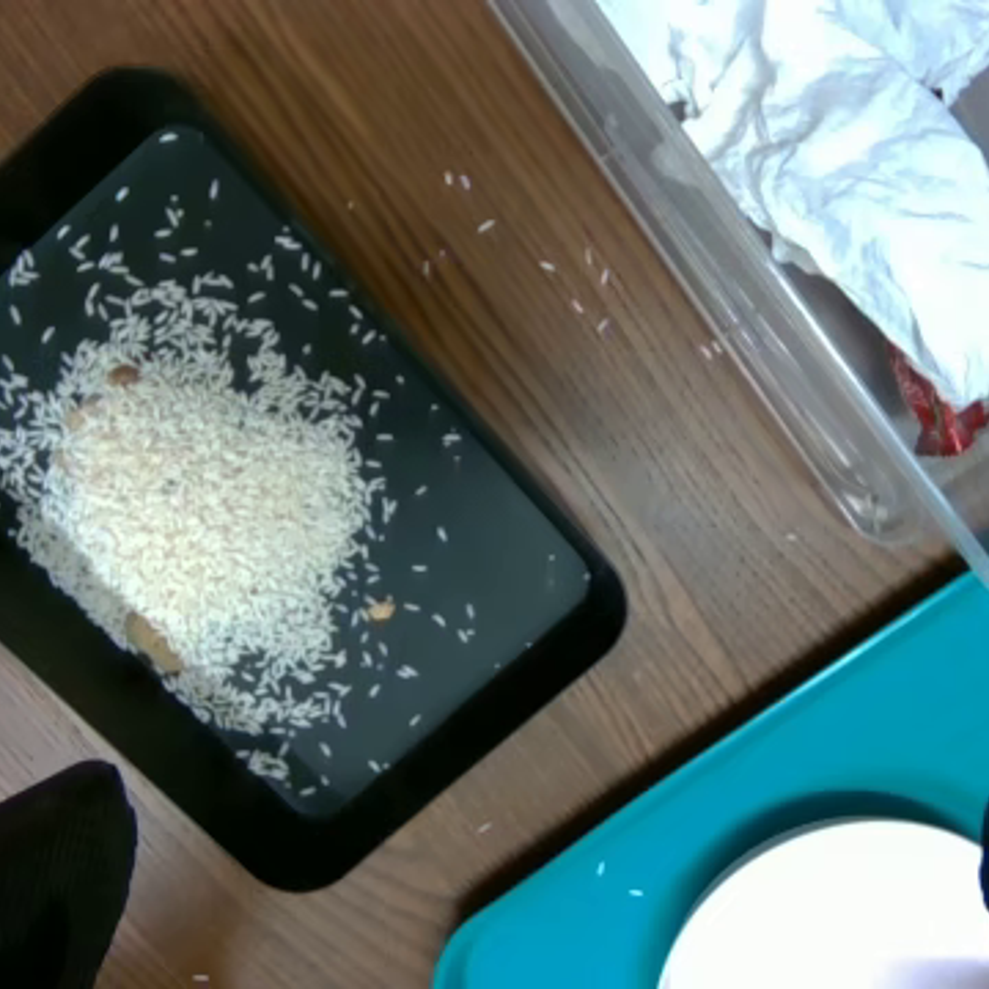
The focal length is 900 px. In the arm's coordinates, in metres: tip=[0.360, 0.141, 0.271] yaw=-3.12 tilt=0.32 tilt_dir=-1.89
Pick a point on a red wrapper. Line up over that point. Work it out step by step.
Red wrapper: at (949, 427)
Spot straight below the gripper: (490, 475)
Offset right in the image ≈ 0.169 m
Offset up in the image ≈ 0.024 m
Image right, in the arm's axes = (cos(yaw), sin(yaw)) = (cos(-3.12), sin(-3.12)) = (-1.000, -0.022)
Image up, in the arm's axes = (-sin(yaw), cos(yaw)) = (0.022, -1.000)
Move = offset right × image right + offset up × image up = 0.169 × (-1.000, -0.022) + 0.024 × (0.022, -1.000) = (-0.168, -0.028) m
New position = tip + move = (0.360, 0.141) + (-0.168, -0.028) = (0.192, 0.113) m
Length of the move = √((-0.168)² + (-0.028)²) = 0.170 m
Lined up before the move (within 0.02 m)? 0.170 ≥ 0.02, so no
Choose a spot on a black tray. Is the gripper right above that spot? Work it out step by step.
Black tray: at (515, 567)
Spot straight below the gripper: (490, 475)
Offset right in the image ≈ 0.010 m
Offset up in the image ≈ -0.038 m
Image right, in the arm's axes = (cos(yaw), sin(yaw)) = (cos(-3.12), sin(-3.12)) = (-1.000, -0.022)
Image up, in the arm's axes = (-sin(yaw), cos(yaw)) = (0.022, -1.000)
Move = offset right × image right + offset up × image up = 0.010 × (-1.000, -0.022) + (-0.038) × (0.022, -1.000) = (-0.011, 0.038) m
New position = tip + move = (0.360, 0.141) + (-0.011, 0.038) = (0.349, 0.179) m
Length of the move = √((-0.011)² + 0.038²) = 0.040 m
Lined up (within 0.02 m)? 0.040 ≥ 0.02, so no
